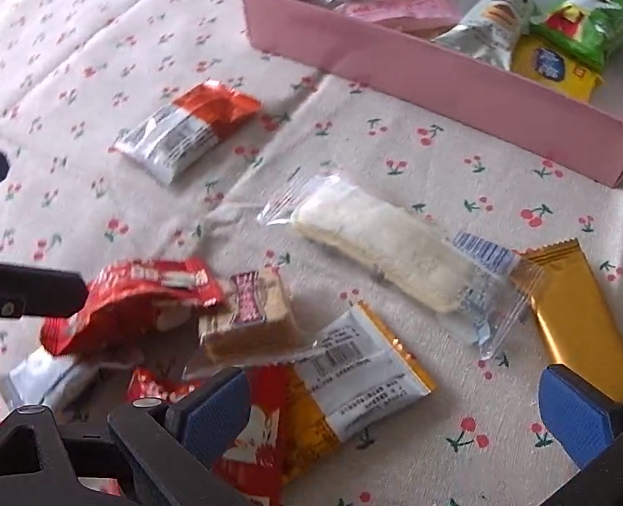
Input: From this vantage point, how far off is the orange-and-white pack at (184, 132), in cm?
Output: roughly 27.6 cm
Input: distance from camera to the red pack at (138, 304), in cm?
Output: roughly 20.0 cm
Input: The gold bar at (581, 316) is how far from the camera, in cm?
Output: roughly 20.5 cm
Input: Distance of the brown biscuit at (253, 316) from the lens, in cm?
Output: roughly 19.3 cm
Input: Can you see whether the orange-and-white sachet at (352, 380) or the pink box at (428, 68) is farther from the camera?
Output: the pink box
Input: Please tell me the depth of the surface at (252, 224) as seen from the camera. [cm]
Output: roughly 25.4 cm
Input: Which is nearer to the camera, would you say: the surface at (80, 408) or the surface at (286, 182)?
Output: the surface at (80, 408)
